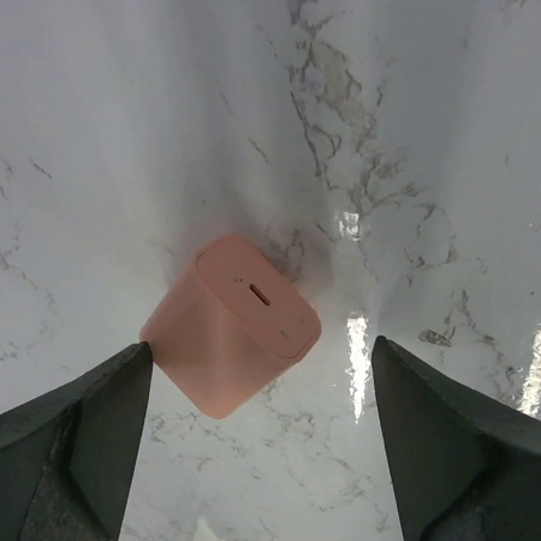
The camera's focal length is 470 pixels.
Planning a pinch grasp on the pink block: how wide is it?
~1.9 inches.

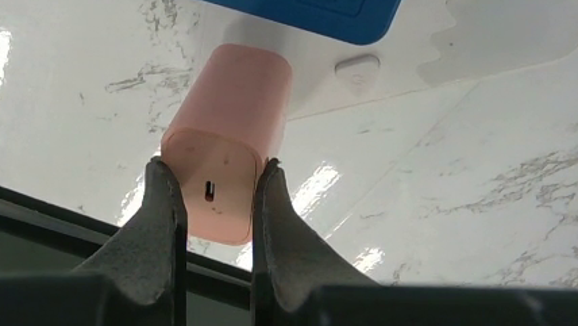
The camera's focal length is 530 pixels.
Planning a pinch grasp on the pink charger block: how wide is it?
~1.1 inches.

